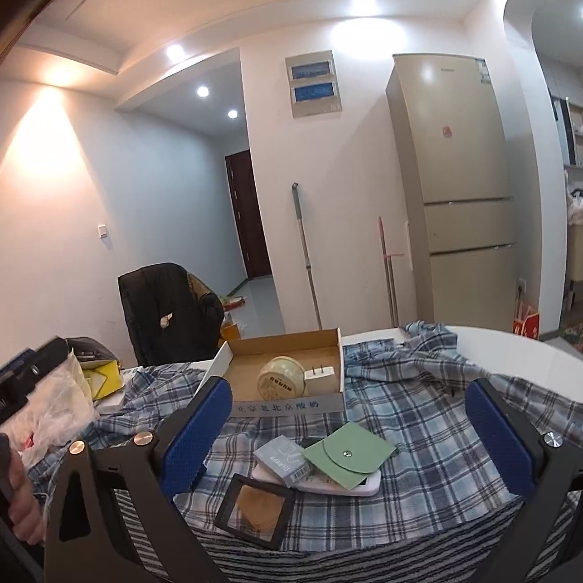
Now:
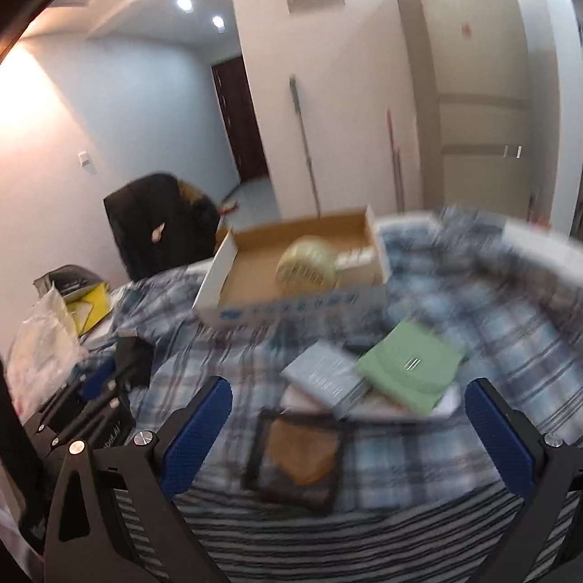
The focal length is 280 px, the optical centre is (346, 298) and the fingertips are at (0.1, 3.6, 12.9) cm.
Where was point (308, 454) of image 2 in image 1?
[264, 509]
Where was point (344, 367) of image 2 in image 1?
[296, 453]
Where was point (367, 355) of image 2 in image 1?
[314, 445]
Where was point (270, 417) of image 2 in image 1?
[241, 482]
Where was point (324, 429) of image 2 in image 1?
[278, 494]
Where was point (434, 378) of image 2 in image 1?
[364, 466]
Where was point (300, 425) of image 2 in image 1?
[261, 489]
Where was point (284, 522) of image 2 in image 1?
[238, 547]
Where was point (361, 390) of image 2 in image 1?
[306, 469]
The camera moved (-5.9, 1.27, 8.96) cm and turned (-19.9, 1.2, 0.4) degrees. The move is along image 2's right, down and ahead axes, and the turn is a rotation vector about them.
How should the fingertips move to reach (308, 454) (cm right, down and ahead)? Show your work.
In image 1: (264, 509)
Lens distortion: too large to triangulate
Depth by eye ~ 18.6 cm
Right of the camera ~ -2.8 cm
Down from the camera ~ 11.7 cm
Offset = (right, down, depth) - fingertips = (-2.8, 11.7, 18.6) - (0.1, 3.6, 12.9) = (-2.9, 8.1, 5.7) cm
Would the fingertips close on that exact spot? no
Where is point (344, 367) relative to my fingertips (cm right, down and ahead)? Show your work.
In image 1: (296, 453)
Lens distortion: too large to triangulate
Depth by eye ~ 22.1 cm
Right of the camera ~ -0.1 cm
Down from the camera ~ 5.6 cm
Offset = (right, down, depth) - fingertips = (-0.1, 5.6, 22.1) - (0.1, 3.6, 12.9) = (-0.2, 2.0, 9.2) cm
Would the fingertips close on that exact spot? no
